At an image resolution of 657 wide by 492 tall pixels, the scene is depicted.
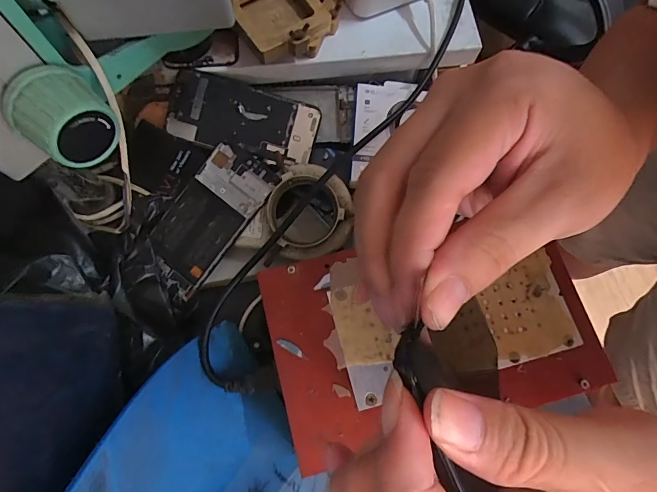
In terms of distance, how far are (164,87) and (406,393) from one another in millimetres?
393

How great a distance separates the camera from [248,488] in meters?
0.316

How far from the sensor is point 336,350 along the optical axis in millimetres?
259

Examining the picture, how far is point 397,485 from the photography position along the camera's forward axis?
0.105 metres

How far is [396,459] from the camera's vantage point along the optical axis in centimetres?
10.8

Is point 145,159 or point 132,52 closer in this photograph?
point 132,52

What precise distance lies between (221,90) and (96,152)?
168 millimetres

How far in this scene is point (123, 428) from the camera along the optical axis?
0.783 feet

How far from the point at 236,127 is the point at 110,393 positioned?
0.262 m

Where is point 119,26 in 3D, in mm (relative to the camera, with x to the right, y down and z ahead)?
(-143, -150, 264)

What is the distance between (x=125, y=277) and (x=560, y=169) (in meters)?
0.346

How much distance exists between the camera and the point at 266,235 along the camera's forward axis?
0.373 meters

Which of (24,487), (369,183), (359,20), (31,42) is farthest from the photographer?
(359,20)

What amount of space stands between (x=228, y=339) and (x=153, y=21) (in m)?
0.258

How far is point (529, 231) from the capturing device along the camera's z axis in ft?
0.444

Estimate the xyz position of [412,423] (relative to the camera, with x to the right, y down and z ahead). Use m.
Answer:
(0.024, 0.051, 0.111)

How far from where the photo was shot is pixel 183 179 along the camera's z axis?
0.389 metres

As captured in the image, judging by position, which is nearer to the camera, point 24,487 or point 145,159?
point 24,487

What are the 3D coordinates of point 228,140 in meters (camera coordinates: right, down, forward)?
(-0.100, -0.106, 0.391)

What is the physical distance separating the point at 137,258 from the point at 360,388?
0.794 feet

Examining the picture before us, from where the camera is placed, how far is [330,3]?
39.9 cm

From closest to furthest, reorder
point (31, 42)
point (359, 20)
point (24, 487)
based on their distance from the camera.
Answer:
1. point (24, 487)
2. point (31, 42)
3. point (359, 20)

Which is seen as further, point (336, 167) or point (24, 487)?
point (336, 167)
